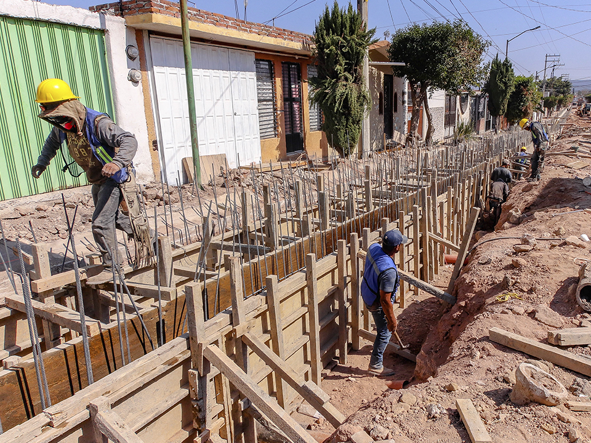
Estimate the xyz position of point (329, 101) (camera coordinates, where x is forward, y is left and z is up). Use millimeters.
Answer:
(13392, -1036, 3615)

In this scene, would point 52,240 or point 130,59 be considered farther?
point 130,59

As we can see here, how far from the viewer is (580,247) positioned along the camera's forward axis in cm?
576

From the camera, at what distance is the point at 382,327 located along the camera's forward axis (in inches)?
194

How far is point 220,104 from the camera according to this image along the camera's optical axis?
11297 mm

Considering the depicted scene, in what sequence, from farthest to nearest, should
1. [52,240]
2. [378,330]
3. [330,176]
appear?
[330,176] > [52,240] > [378,330]

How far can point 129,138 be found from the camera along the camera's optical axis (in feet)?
13.1

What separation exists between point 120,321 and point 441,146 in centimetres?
1666

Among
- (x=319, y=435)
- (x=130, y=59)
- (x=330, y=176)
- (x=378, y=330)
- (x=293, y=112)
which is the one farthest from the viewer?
(x=293, y=112)

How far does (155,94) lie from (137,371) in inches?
314

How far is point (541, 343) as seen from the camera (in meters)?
3.63

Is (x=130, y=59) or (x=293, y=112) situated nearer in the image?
(x=130, y=59)

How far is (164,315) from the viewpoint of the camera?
146 inches

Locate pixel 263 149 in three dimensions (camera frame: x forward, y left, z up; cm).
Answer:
(1320, 95, 215)

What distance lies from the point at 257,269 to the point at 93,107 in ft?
20.3

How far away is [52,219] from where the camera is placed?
7.27 m

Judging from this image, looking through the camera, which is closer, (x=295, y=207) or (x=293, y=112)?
(x=295, y=207)

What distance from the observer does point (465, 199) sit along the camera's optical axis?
378 inches

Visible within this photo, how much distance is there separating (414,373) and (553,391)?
6.66ft

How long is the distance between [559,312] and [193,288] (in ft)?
11.4

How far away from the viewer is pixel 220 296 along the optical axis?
4.32 m

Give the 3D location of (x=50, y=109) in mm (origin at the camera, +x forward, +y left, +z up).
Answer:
(3862, 2108, 963)

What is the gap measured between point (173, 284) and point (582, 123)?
143 ft
